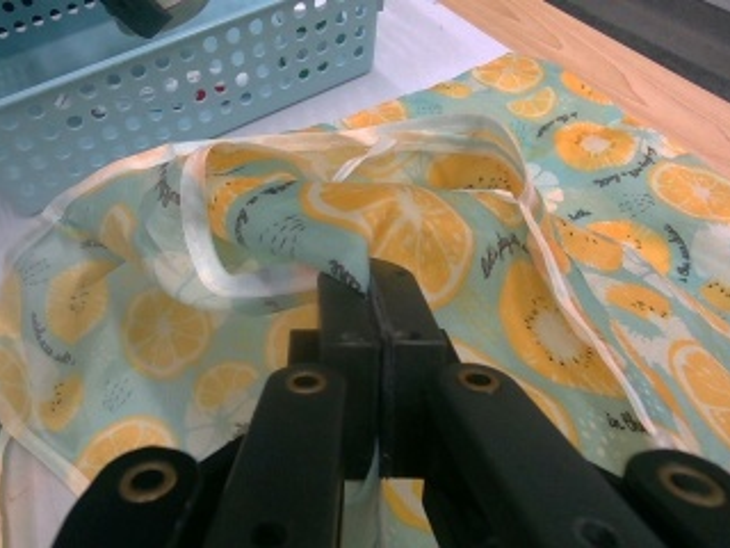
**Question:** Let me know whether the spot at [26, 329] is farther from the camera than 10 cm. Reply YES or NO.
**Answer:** YES

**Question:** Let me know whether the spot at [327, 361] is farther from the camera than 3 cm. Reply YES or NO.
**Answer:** YES

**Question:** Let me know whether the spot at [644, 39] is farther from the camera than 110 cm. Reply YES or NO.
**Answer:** YES

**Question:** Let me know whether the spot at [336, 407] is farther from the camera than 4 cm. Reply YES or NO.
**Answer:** YES

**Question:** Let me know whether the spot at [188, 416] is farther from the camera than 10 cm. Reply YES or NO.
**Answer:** YES

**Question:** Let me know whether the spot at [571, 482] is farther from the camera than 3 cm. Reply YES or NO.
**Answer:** YES

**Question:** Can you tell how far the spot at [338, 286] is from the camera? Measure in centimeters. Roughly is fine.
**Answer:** 11 cm

